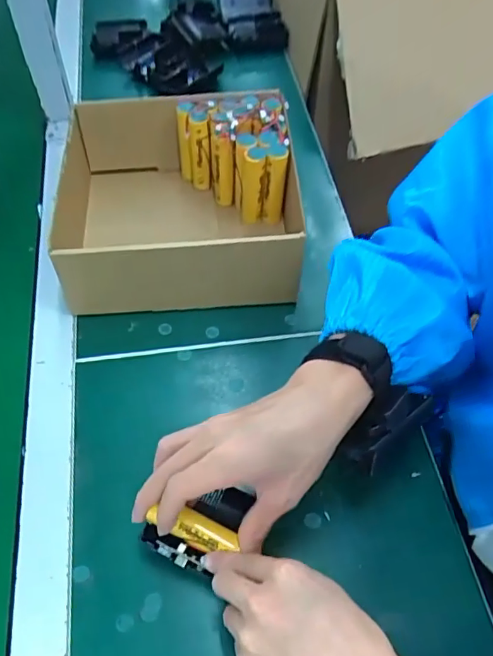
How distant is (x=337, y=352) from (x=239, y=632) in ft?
0.609

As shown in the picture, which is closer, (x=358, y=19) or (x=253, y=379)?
(x=253, y=379)

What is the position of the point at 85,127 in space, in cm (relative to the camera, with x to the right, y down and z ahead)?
(-18.7, -20.3, 63.3)

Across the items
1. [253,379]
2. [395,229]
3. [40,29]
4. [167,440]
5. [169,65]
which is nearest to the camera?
[167,440]

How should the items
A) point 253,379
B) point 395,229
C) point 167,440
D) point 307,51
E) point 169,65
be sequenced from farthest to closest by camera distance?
point 307,51 > point 169,65 > point 253,379 > point 395,229 > point 167,440

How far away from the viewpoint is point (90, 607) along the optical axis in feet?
0.988

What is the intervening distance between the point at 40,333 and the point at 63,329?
0.023m

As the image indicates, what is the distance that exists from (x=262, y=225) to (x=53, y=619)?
1.491 feet

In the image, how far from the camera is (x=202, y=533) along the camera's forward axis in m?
0.303

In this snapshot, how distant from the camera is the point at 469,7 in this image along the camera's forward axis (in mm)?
739

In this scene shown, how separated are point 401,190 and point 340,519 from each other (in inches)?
9.69

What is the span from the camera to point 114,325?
504mm

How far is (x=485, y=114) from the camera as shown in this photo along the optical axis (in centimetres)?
40.1

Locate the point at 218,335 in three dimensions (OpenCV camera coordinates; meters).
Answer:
(-0.030, 0.018, 0.493)

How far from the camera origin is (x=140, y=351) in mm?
478

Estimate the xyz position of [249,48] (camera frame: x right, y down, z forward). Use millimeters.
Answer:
(-7, -368, 876)

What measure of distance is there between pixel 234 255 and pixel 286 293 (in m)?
0.068

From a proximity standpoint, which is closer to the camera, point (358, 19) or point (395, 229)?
point (395, 229)

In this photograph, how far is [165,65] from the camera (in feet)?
2.694

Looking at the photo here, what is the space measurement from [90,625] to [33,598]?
0.160 ft

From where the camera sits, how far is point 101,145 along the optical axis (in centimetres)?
64.3

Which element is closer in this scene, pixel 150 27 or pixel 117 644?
pixel 117 644

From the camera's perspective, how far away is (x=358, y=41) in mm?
711
